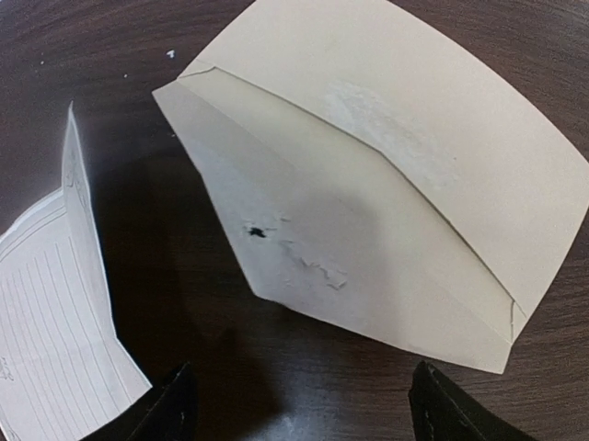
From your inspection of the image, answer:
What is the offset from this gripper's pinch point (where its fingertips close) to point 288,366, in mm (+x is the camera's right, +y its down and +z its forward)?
(-6, 13, 40)

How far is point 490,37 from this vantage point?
0.449ft

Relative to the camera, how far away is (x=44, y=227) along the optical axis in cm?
15.1

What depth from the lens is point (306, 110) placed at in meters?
0.141

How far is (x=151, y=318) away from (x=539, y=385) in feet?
0.689

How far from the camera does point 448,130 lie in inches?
5.28

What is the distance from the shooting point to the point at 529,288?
12.2cm

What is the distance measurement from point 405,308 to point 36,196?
0.231m

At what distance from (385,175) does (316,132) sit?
0.122 feet

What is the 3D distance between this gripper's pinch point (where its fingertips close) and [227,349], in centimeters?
5.6

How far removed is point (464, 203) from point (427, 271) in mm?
36

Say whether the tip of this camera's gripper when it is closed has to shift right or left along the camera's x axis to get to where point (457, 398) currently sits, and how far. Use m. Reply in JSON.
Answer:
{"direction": "right", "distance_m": 0.040}

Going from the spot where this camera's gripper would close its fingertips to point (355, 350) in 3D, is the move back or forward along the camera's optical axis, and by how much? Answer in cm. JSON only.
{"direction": "forward", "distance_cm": 3.8}

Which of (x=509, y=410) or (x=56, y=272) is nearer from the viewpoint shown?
(x=509, y=410)

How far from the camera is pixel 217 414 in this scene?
13.3 centimetres

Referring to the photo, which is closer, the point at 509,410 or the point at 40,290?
the point at 509,410

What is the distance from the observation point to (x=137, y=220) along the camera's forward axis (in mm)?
146

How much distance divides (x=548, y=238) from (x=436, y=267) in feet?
0.218

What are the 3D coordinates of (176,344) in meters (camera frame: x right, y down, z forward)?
(-0.061, 0.062, 0.138)

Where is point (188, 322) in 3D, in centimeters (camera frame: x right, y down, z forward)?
(-5.3, 5.0, 13.9)

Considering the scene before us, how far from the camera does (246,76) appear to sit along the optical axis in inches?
5.73

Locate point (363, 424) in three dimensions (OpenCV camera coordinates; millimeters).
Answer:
(31, 99, 126)

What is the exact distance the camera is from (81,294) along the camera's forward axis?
141mm

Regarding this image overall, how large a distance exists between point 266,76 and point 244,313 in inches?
4.51
